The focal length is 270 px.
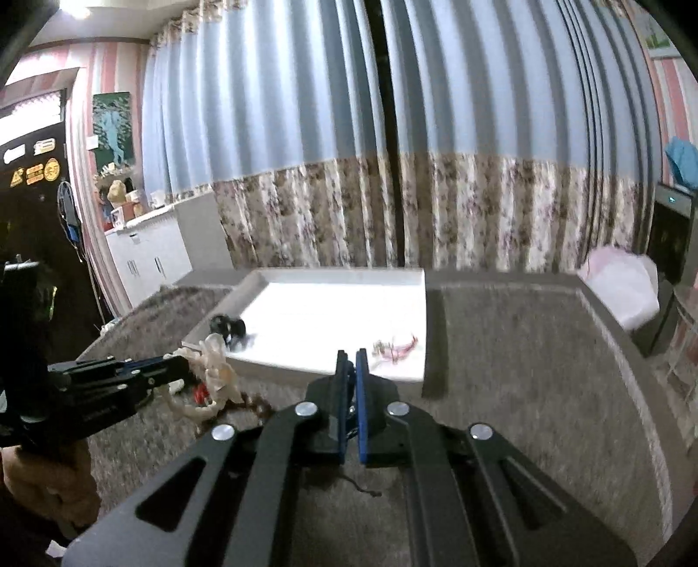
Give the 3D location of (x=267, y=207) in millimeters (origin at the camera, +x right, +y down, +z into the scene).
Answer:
(-548, -528, 1691)

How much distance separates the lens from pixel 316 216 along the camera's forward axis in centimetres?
161.7

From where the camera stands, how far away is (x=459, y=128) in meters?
1.176

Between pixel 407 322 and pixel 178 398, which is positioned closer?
pixel 178 398

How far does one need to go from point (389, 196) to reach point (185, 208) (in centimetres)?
110.1

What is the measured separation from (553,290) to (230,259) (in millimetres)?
1587

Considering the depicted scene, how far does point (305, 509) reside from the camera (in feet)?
0.541

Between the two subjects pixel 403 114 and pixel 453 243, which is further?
pixel 453 243

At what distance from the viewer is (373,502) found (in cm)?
16.7

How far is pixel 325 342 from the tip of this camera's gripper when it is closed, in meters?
0.238

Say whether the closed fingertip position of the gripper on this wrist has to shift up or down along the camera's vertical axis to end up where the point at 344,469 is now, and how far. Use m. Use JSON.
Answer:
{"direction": "down", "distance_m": 0.126}

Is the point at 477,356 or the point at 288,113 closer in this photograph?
the point at 477,356

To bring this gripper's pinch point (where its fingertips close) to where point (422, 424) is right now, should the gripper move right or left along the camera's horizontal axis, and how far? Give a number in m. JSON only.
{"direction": "right", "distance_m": 0.021}

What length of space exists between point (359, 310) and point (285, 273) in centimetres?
18.2

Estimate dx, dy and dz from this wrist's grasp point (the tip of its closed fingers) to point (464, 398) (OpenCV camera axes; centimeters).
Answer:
(12.1, 8.2, 12.0)

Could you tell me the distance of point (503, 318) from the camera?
1.165 ft

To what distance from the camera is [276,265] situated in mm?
1889

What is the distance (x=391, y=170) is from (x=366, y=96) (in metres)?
0.458

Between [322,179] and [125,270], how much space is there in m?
1.529

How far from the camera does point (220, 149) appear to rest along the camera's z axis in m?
1.495

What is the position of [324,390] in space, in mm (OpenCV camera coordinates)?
(-10, 39, 97)

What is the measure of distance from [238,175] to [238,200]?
18.3 cm

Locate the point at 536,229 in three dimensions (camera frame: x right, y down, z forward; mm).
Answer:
(1115, -340, 1297)

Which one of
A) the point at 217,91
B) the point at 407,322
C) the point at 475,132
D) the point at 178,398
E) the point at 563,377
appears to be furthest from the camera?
the point at 217,91

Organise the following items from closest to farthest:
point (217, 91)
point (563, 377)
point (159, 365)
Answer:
point (159, 365) → point (563, 377) → point (217, 91)

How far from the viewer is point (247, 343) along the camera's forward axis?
0.375 metres

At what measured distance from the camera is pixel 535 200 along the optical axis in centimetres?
122.9
